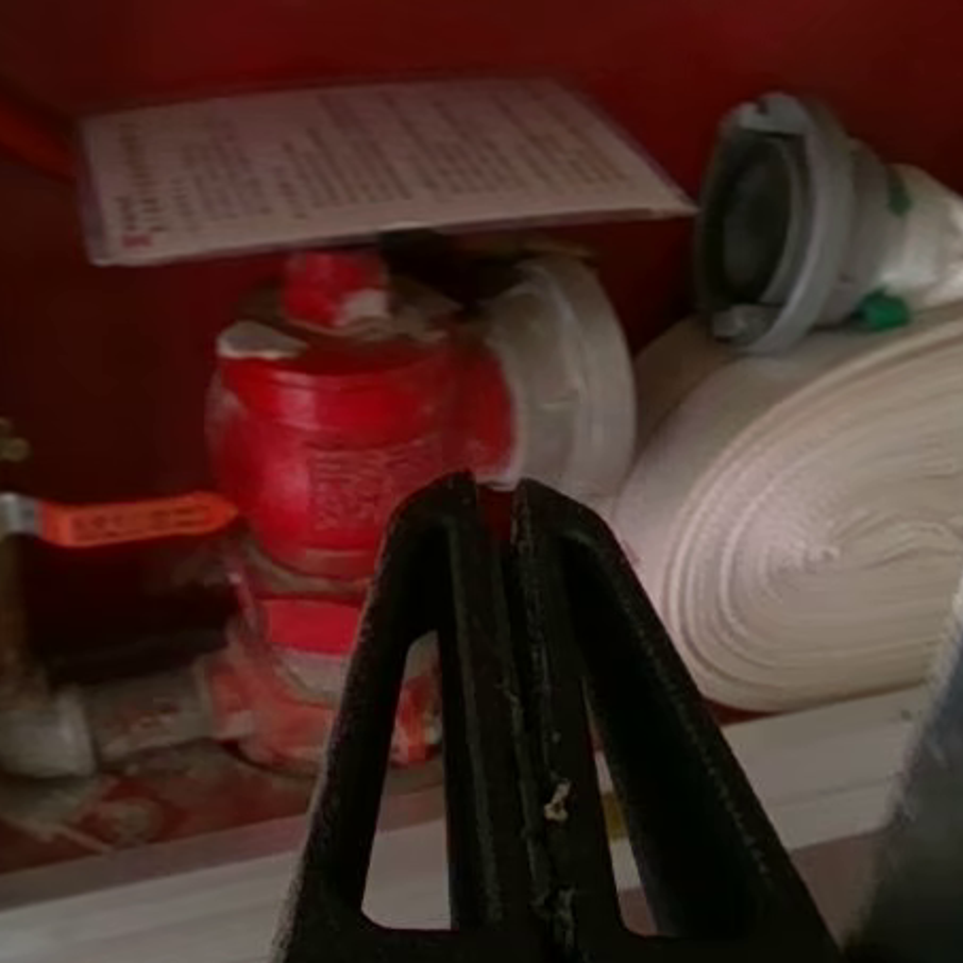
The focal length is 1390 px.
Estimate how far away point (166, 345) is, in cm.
62.8
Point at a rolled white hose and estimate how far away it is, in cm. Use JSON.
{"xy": [842, 496], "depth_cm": 63.3}
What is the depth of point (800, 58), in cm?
63.6
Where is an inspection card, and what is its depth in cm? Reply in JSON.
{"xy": [375, 162], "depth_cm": 49.6}
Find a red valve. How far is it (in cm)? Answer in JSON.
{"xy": [341, 432], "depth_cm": 53.2}
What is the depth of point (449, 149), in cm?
50.8
